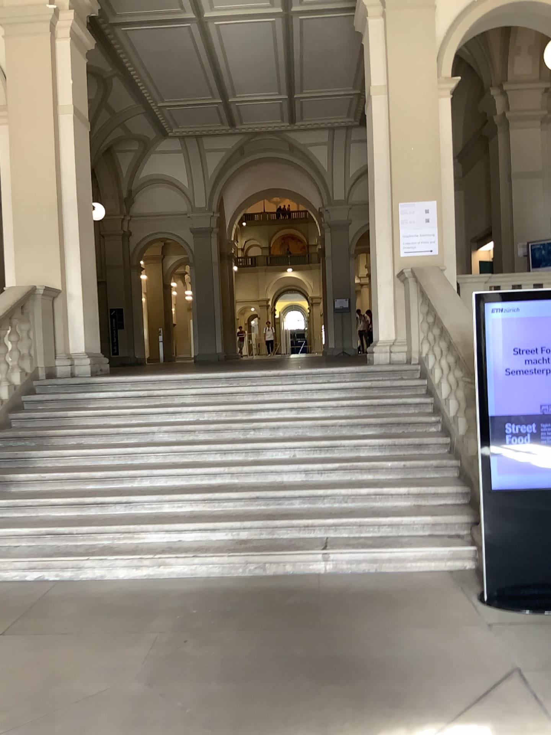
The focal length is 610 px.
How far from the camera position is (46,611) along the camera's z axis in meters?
3.71

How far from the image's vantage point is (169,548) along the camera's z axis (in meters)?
4.39

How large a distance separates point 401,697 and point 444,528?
1877mm

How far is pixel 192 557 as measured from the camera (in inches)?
172

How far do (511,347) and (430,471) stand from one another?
1.70 m

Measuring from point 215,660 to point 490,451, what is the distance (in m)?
1.96

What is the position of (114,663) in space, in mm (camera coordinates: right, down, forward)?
(-793, 1510, 3051)

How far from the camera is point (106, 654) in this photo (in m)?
3.14

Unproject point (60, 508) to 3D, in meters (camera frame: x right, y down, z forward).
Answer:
(-1.62, 1.13, 4.65)

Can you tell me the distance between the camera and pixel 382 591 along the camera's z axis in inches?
150

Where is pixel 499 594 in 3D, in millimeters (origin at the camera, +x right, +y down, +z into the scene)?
(1287, 1343, 3510)

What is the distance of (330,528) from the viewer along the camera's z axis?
4.38 metres

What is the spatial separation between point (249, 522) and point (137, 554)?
2.70 feet

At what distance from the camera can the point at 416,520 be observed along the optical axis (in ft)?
14.6

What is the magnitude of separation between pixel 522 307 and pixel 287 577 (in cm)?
227

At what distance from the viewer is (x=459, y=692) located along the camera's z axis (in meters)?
2.69

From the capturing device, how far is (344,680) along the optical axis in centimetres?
281
